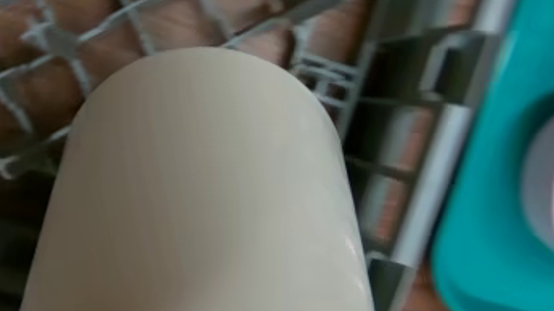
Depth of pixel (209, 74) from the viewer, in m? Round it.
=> ~0.09 m
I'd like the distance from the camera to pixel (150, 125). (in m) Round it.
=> ~0.08 m
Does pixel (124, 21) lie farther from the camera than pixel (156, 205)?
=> yep
